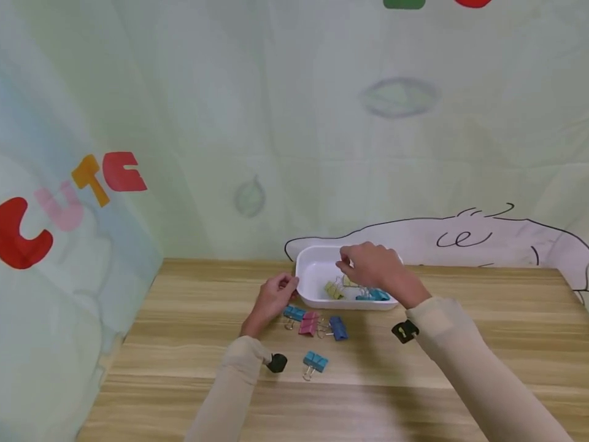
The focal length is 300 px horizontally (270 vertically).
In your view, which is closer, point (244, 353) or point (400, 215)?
point (244, 353)

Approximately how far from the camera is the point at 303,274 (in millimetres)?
710

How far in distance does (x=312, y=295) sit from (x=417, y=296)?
1.013ft

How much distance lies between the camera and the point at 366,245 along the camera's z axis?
51.7 cm

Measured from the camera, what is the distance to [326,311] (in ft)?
2.154

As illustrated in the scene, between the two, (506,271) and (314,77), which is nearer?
(314,77)

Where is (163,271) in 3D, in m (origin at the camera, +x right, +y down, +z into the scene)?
(-0.322, 0.137, 0.742)

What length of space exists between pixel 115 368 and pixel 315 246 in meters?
0.486

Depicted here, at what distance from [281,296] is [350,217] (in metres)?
0.236

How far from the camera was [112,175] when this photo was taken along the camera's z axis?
0.564 m

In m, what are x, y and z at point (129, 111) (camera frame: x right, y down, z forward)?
(-0.265, -0.195, 0.486)

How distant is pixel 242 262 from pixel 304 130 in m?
0.409

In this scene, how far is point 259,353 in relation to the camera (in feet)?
1.623

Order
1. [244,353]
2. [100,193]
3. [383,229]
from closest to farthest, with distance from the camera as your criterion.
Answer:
1. [244,353]
2. [100,193]
3. [383,229]

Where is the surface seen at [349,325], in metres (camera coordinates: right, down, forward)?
(0.117, 0.249, 0.639)

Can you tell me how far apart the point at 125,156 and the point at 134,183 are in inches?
2.50

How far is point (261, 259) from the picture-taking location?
754 mm

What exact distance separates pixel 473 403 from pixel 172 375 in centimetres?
51.8

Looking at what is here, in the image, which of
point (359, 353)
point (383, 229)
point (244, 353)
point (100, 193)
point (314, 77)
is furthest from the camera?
point (383, 229)

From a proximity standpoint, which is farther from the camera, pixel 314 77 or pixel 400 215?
pixel 400 215

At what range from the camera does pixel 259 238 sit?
2.328 ft

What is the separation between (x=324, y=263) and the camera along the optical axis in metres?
0.708

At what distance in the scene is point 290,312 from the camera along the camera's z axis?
0.649 meters
